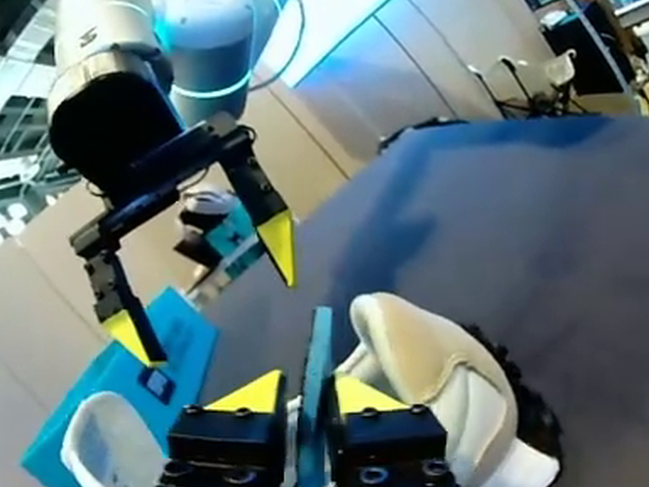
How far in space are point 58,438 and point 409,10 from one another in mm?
2358

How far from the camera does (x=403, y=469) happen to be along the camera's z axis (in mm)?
68

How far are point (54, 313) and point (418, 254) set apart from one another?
2400 millimetres

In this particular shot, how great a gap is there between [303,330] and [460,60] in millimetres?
2047

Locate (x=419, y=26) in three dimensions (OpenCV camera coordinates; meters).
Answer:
(0.588, -1.294, 1.808)

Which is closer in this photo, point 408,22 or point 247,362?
point 247,362

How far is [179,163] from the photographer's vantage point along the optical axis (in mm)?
197

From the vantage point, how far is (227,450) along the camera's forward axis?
0.070 metres

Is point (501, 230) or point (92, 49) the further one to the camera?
point (501, 230)

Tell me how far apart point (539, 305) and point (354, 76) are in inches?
79.58

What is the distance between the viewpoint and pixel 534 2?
5.557ft

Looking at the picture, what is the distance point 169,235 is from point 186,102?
2.294m

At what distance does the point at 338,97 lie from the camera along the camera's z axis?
2.009m

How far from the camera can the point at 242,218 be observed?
189.7 centimetres

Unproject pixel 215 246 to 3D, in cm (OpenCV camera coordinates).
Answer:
(-59.6, 1.5, 189.8)

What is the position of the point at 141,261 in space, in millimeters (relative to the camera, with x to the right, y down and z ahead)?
(-1368, 138, 2430)

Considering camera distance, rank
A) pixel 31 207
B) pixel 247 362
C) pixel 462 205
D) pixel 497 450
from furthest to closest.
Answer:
pixel 31 207
pixel 247 362
pixel 462 205
pixel 497 450

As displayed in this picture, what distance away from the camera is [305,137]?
85.76 inches

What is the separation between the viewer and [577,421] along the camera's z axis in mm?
130

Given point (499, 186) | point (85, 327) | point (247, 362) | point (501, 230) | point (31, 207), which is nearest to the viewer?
point (501, 230)

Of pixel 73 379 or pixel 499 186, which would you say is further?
pixel 73 379

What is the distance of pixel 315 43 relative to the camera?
166.7 cm

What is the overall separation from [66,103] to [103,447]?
0.516 feet
